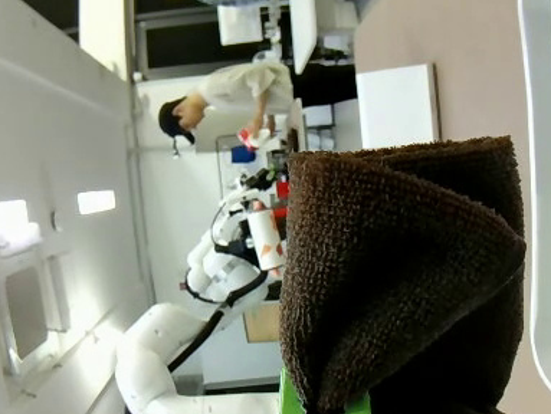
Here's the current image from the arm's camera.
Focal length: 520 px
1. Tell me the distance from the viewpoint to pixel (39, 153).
~329 cm
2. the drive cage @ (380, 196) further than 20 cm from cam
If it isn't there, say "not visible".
not visible
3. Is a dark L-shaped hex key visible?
no
